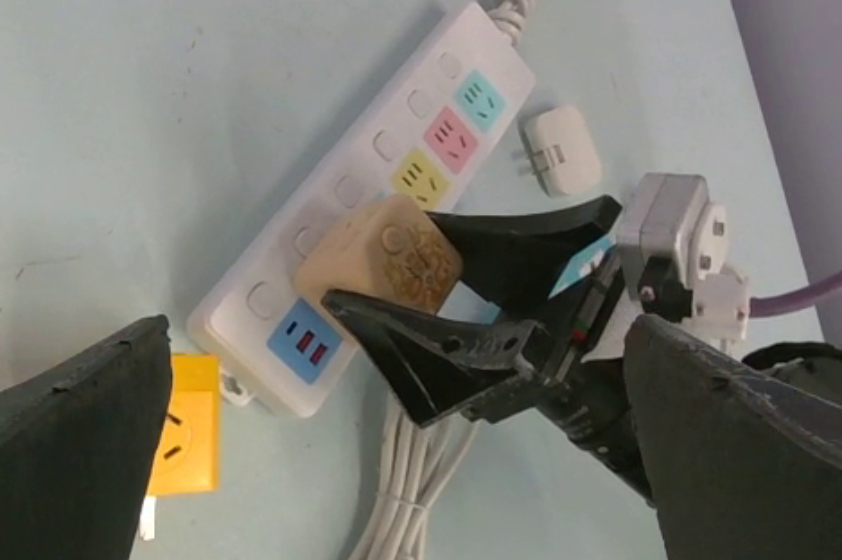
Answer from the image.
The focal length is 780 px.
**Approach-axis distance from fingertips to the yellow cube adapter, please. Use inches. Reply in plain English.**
The yellow cube adapter lies ahead of the gripper tips, along the gripper axis, by 2.1 in.

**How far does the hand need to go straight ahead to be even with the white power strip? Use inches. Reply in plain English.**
Along the tool axis, the white power strip sits beyond the tool tip by 10.4 in.

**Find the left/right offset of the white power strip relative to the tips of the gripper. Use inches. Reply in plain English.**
Seen from the wrist camera, the white power strip is offset from the fingertips by 0.3 in to the right.

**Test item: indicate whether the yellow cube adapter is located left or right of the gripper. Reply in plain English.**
Horizontally, the yellow cube adapter is offset from the gripper to the left.

